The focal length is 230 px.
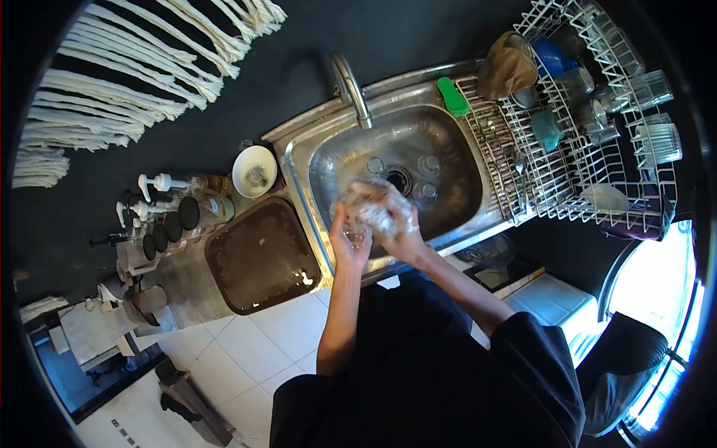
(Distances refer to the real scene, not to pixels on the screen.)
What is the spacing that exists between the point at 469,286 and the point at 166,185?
2.256 feet

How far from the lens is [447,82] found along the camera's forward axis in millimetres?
509

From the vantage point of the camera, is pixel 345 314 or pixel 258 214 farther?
pixel 258 214

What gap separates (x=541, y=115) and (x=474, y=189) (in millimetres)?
336

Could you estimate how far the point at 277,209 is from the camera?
2.149 ft

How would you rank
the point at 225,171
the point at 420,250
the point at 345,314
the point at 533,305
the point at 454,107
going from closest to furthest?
the point at 420,250, the point at 345,314, the point at 454,107, the point at 225,171, the point at 533,305

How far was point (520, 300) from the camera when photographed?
2.613 ft

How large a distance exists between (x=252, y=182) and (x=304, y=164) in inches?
6.45

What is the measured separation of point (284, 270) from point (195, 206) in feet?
1.080

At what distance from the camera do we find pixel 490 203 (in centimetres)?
57.2

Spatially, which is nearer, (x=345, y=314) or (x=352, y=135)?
(x=345, y=314)

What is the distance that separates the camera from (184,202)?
49.6 cm

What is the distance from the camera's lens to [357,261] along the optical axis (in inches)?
16.05

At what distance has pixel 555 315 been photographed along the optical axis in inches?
22.88

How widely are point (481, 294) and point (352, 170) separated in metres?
0.542

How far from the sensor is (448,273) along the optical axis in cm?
34.8

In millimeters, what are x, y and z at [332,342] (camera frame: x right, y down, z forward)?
(-50, 208, 374)

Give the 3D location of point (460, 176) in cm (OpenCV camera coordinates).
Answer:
(31.6, -16.3, 66.6)

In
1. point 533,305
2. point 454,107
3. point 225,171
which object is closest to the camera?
point 454,107

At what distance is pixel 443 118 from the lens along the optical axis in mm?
617

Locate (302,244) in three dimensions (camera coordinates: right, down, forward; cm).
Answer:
(-16.7, 4.8, 64.5)

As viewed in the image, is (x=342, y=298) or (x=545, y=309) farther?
(x=545, y=309)

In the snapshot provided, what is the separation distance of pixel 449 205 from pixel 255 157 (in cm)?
62.7
